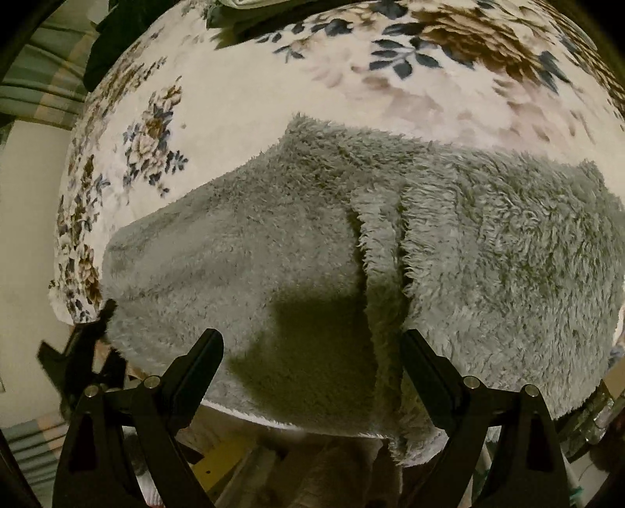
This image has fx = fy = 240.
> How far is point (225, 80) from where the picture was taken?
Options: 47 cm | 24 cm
24 cm
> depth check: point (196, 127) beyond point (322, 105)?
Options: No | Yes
Yes
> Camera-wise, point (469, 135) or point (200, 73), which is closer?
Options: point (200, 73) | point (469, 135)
point (469, 135)
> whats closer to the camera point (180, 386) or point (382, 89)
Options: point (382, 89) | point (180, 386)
point (180, 386)
